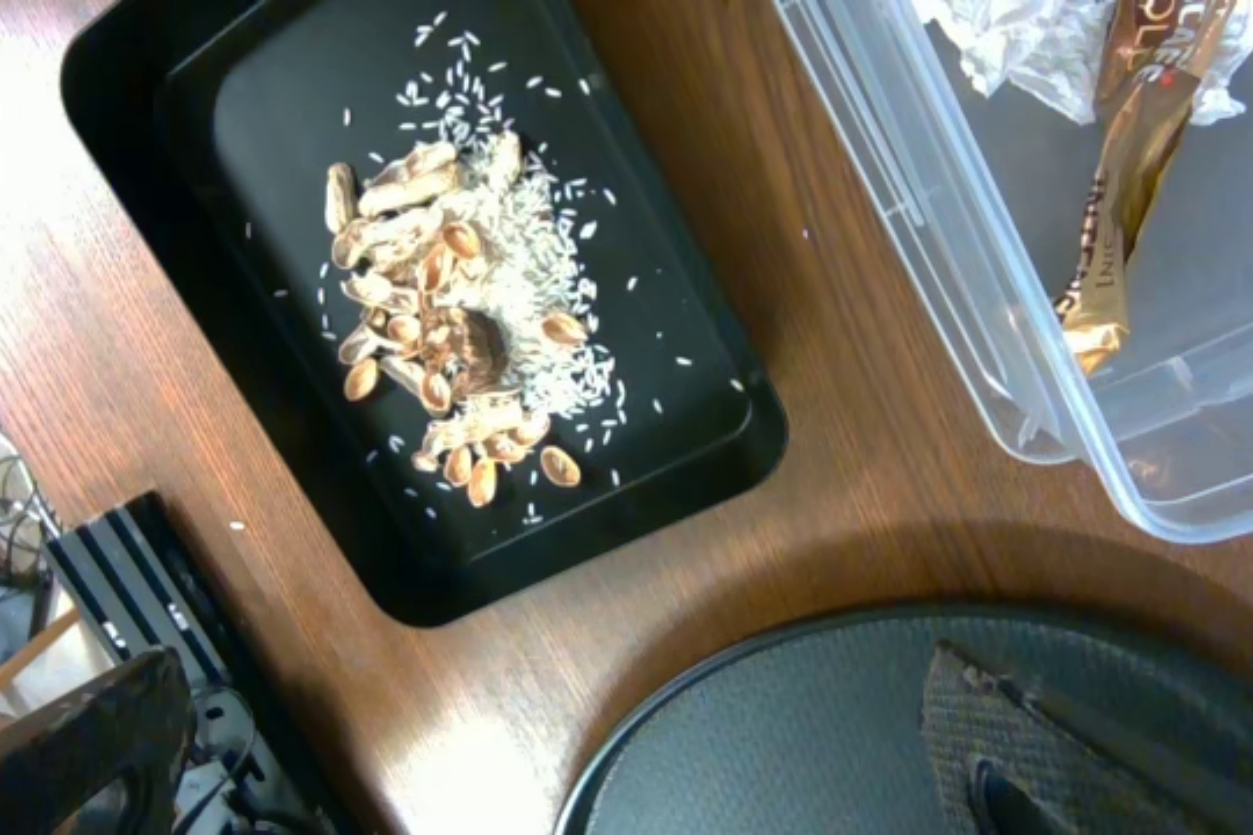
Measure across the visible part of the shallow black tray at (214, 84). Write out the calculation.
Real size ≈ 19.2 cm
Edges: (222, 359), (638, 137)
Apparent size = √((638 - 222)² + (359 - 137)²) = 472 px
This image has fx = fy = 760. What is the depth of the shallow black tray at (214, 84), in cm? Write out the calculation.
Depth = focal length × real size / apparent size = 760 × 19.2 / 472 = 30.9 cm
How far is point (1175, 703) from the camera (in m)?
0.315
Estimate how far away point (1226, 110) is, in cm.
23.8
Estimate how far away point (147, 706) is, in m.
0.085
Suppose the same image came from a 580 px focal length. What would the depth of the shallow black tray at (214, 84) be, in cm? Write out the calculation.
Depth = focal length × real size / apparent size = 580 × 19.2 / 472 = 23.6 cm
